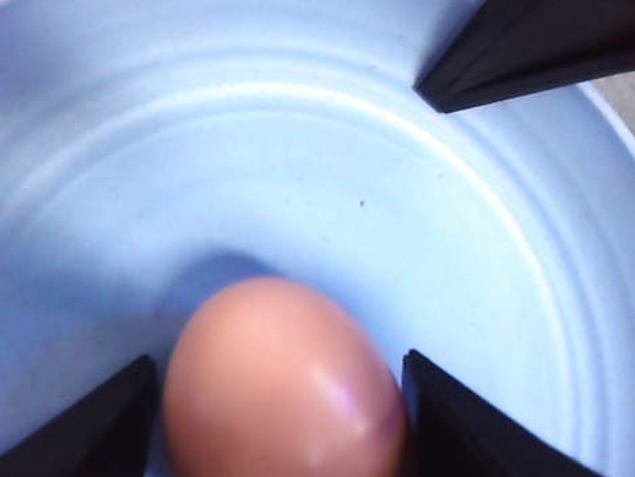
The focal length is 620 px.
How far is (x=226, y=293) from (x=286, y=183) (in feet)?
0.14

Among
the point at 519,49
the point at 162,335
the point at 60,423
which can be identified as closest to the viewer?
the point at 60,423

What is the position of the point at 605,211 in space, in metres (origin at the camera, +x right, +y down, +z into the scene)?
(0.068, -0.006, 0.151)

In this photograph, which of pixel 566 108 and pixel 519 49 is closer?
pixel 519 49

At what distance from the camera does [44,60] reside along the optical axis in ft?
0.38

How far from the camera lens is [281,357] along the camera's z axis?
10.4cm

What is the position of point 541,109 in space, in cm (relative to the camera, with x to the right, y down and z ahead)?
(5.3, -3.1, 14.9)

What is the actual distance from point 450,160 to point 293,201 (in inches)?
1.68

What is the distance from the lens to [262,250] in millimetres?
151

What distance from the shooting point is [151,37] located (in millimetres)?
127

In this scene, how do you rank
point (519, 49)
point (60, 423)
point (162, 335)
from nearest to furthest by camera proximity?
point (60, 423)
point (519, 49)
point (162, 335)

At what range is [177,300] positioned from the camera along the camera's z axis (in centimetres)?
14.4

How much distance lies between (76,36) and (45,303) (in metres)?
0.06

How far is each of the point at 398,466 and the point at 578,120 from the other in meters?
0.09

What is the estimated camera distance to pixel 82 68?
12.4cm

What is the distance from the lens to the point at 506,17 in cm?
11.6

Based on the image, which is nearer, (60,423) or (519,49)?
(60,423)

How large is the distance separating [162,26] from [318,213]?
0.188 ft

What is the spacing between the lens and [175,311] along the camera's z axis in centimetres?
14.4

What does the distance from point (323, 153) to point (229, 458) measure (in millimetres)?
81

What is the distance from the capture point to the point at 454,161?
0.531 feet

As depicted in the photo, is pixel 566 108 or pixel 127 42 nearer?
pixel 127 42

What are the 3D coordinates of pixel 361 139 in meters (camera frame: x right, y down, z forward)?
(0.011, -0.025, 0.158)
